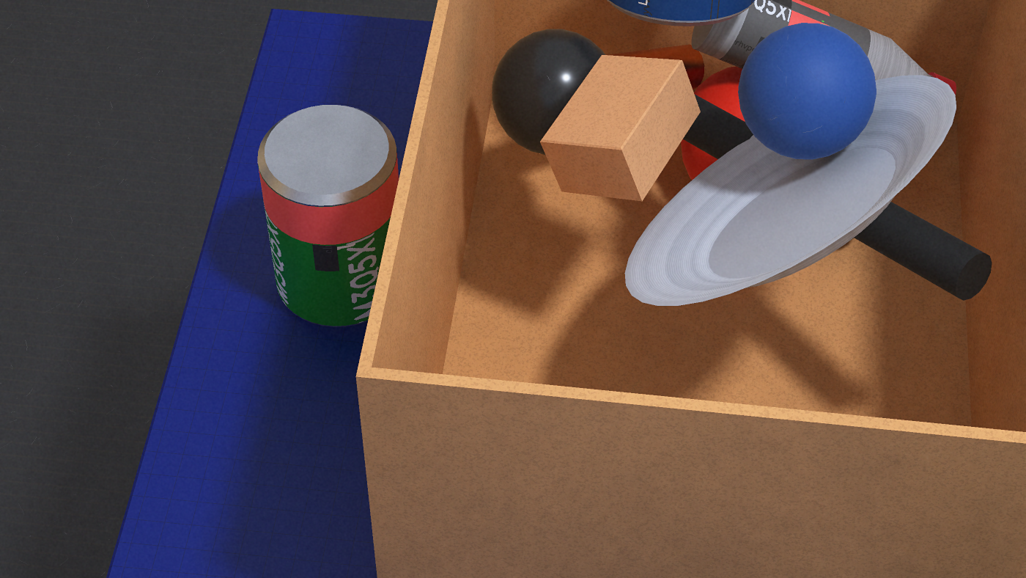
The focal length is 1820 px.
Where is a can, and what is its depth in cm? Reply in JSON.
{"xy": [328, 209], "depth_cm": 94.6}
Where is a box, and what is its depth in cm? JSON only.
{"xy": [621, 127], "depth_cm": 88.1}
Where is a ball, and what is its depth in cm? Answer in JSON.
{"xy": [540, 82], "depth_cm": 92.8}
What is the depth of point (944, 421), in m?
0.98
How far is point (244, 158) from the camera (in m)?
1.11
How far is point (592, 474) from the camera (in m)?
0.77
